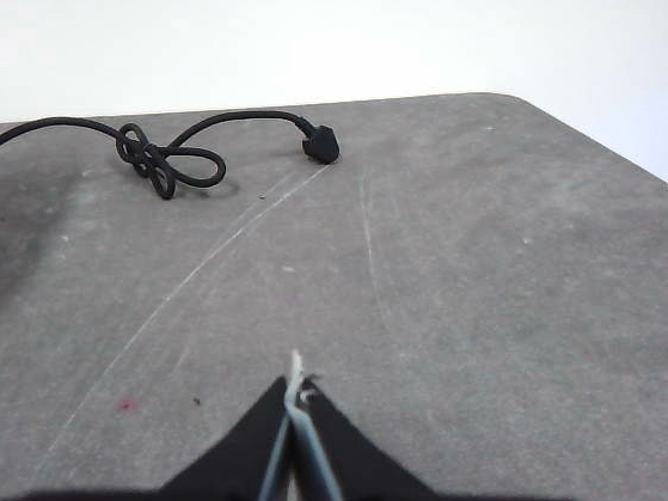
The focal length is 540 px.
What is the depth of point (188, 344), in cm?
32.3
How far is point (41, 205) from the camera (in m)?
0.486
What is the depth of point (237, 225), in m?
0.450
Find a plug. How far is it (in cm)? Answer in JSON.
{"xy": [322, 146], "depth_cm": 54.9}
